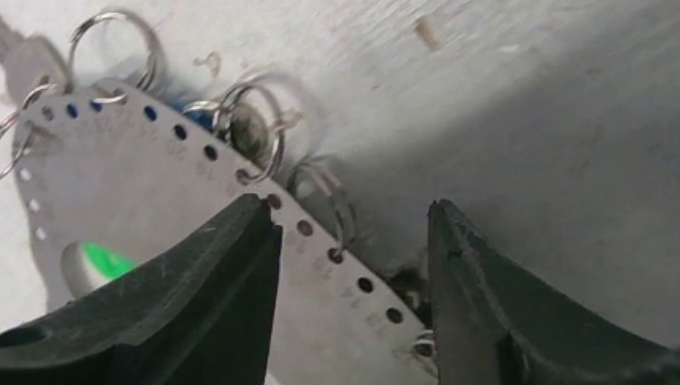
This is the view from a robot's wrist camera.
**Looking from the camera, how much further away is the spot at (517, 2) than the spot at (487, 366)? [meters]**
Approx. 0.056 m.

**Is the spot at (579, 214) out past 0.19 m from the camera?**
No.

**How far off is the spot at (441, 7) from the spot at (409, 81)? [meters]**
Approx. 0.018 m.

